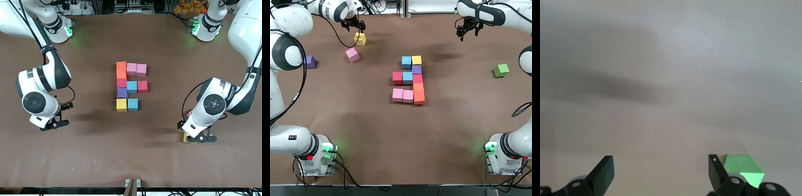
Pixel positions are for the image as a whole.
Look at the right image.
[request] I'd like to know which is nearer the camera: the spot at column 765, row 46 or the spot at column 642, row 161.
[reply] The spot at column 765, row 46.
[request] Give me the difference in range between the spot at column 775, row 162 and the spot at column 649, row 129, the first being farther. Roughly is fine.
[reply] 0.08 metres.
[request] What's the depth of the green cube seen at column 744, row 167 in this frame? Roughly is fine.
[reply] 0.36 metres.
